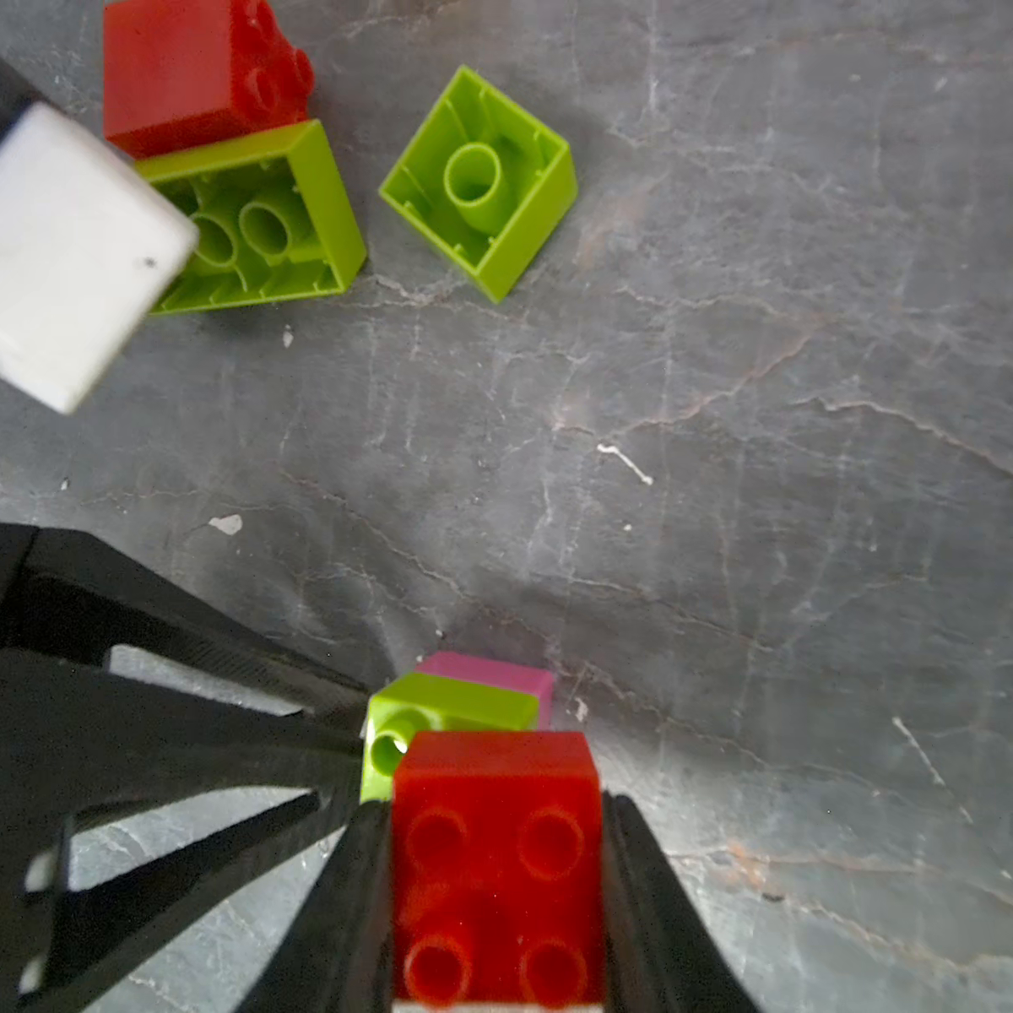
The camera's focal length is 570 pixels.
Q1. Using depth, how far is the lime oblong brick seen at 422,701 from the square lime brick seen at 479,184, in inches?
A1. My estimate is 4.3 in.

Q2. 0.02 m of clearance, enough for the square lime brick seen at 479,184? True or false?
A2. False.

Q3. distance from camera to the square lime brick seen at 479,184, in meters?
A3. Its depth is about 0.133 m.

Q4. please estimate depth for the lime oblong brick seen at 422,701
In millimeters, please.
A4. Estimated at 113 mm.

